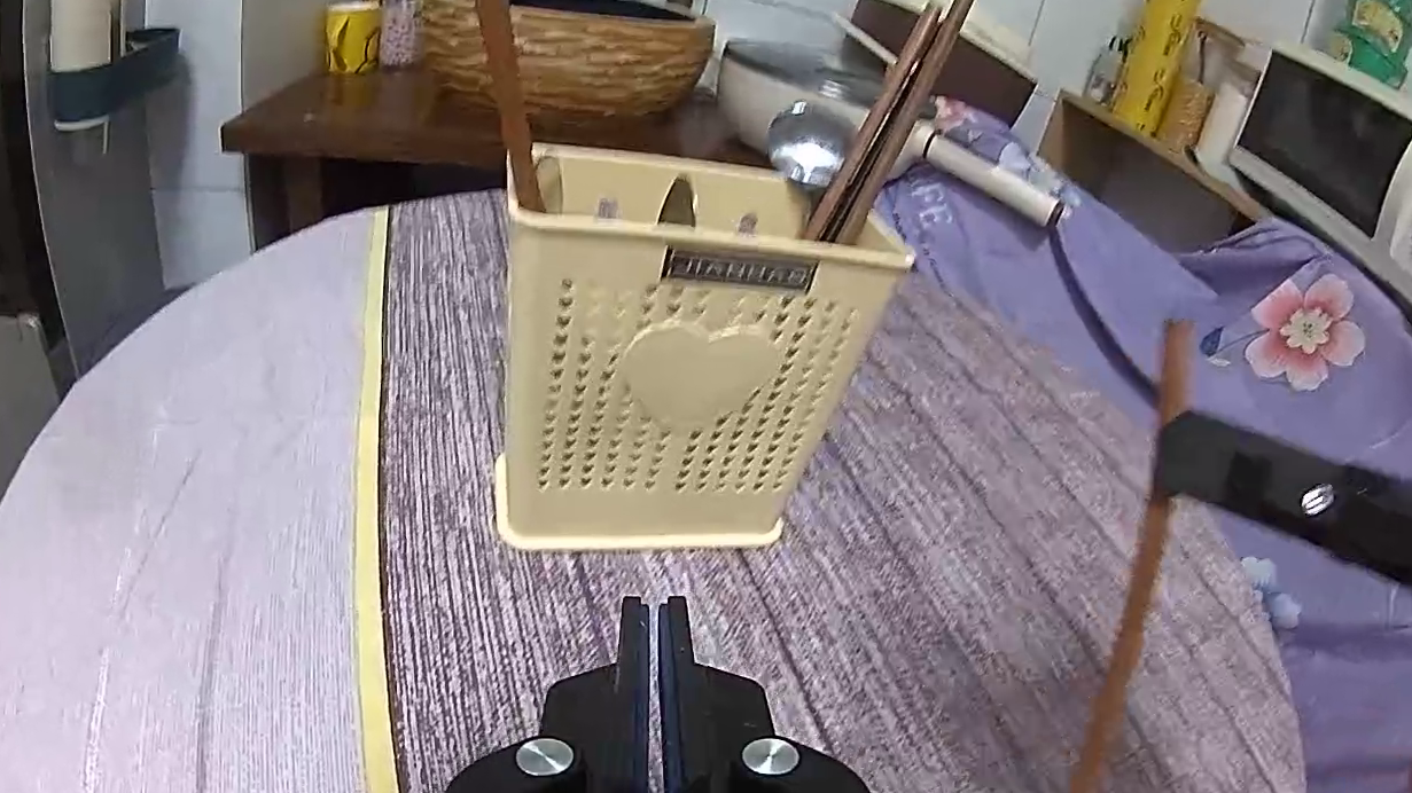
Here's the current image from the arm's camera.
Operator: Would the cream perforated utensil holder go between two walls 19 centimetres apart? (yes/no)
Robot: Yes
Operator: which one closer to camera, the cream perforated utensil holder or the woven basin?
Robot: The cream perforated utensil holder
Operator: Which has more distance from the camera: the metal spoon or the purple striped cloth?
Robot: The purple striped cloth
